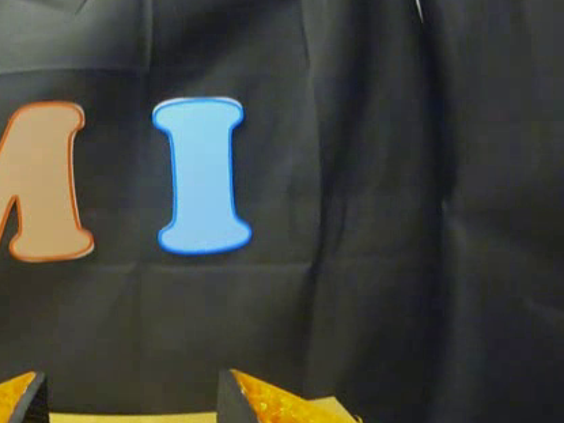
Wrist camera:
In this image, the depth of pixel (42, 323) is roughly 640 millimeters.
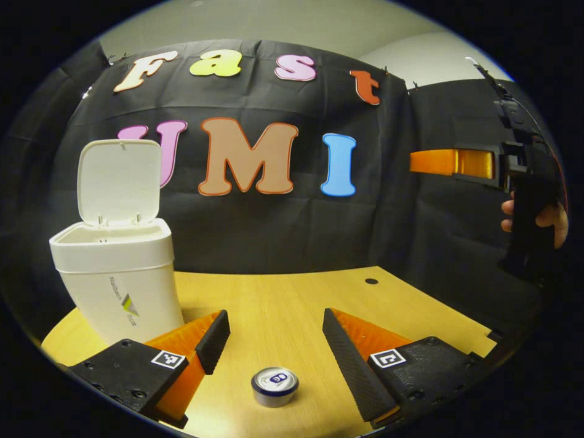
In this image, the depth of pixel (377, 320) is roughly 416 millimeters.
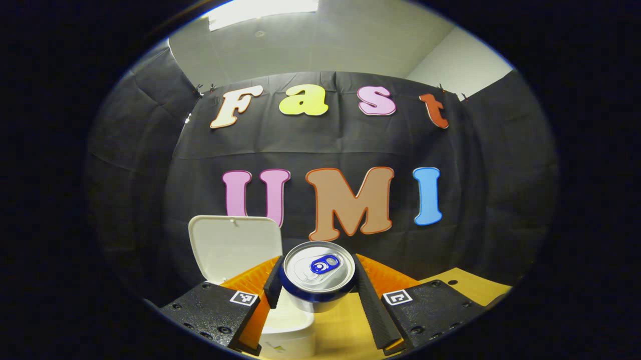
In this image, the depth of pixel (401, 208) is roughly 527 millimeters.
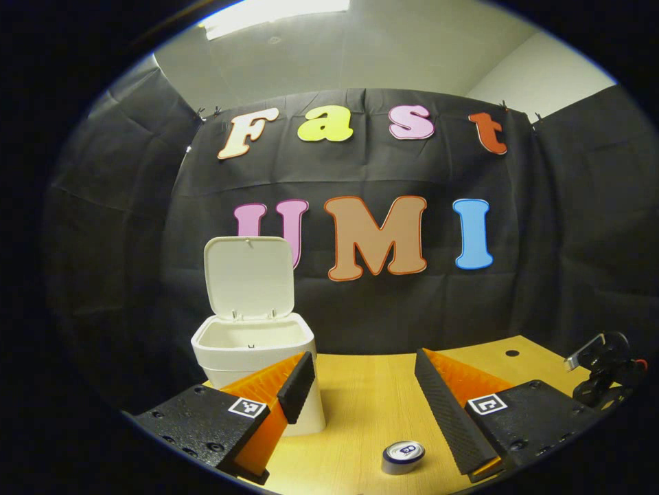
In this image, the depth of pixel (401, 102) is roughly 670 millimeters.
